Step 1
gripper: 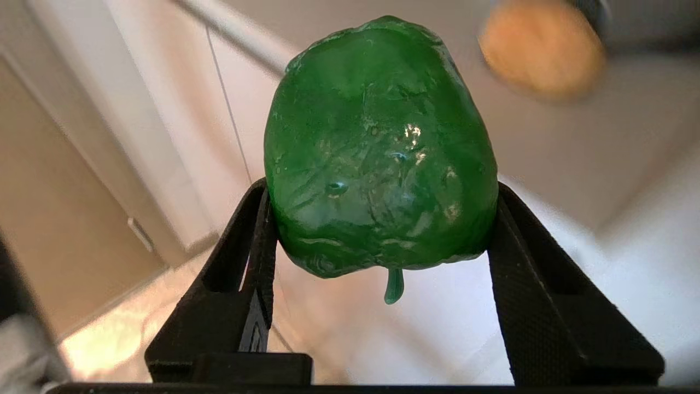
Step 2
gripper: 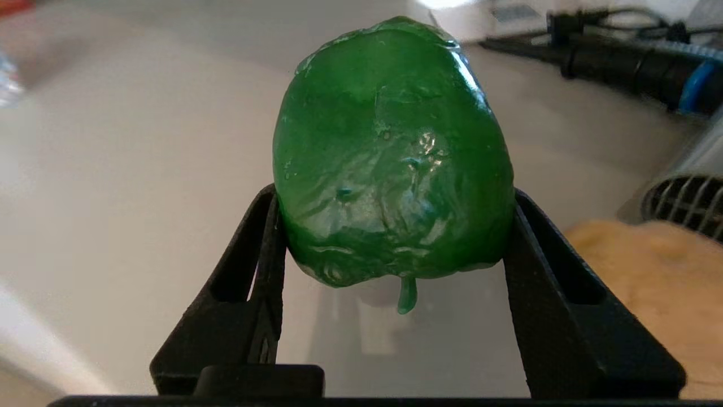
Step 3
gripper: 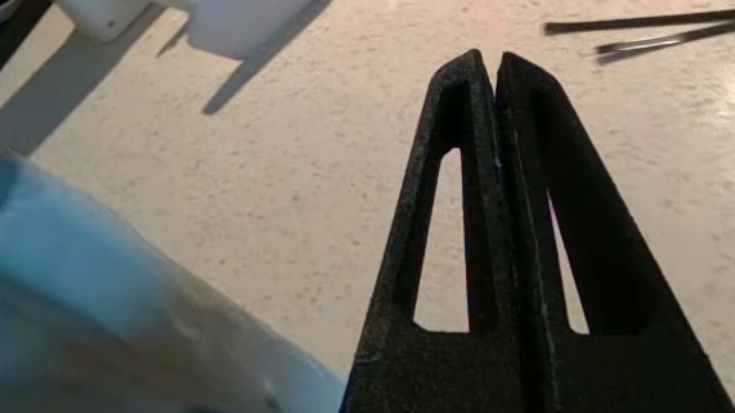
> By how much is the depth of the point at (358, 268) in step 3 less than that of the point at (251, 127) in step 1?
4.6 inches.
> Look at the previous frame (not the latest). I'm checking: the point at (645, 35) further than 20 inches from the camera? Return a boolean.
False
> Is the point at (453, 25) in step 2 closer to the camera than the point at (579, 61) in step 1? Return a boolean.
False
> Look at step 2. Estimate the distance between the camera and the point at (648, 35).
About 10.7 inches.
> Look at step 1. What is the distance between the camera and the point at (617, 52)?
About 11.1 inches.
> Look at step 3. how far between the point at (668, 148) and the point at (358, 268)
About 6.3 inches.
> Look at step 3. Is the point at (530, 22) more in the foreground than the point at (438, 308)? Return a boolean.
False
